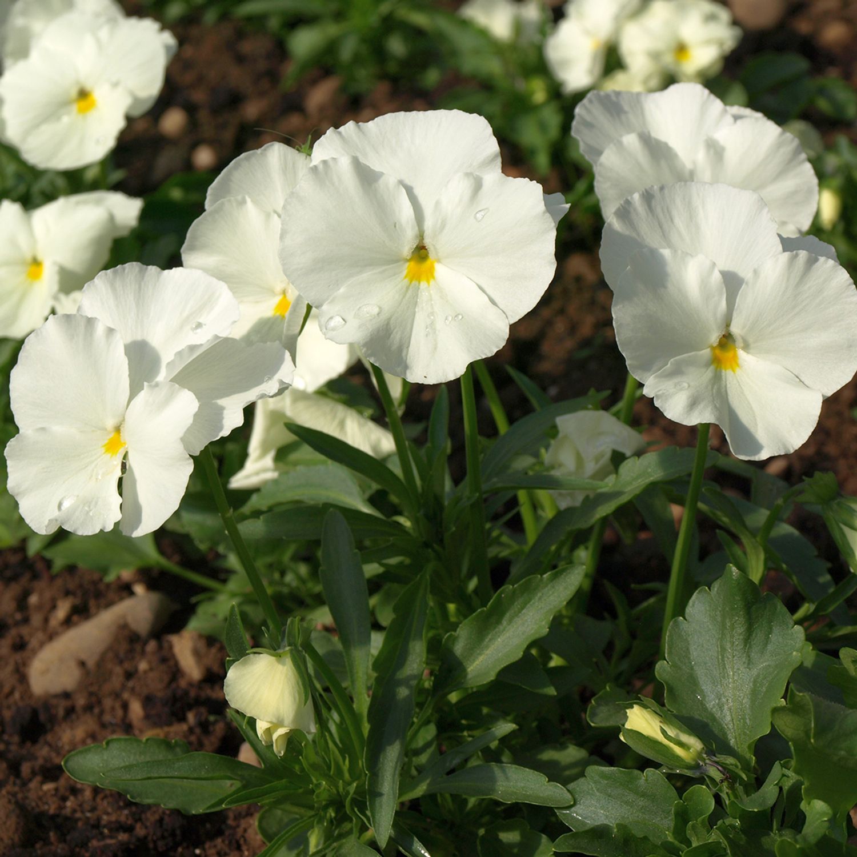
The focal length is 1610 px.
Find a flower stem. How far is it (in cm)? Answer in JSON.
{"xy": [601, 521], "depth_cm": 41.1}
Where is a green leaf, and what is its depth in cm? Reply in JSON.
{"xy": [395, 703], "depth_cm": 36.0}
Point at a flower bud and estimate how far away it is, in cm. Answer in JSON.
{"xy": [270, 697], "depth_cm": 32.0}
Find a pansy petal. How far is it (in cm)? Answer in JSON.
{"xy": [416, 149], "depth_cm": 32.6}
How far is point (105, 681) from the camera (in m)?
0.480
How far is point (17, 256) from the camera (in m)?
0.482
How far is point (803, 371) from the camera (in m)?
0.324
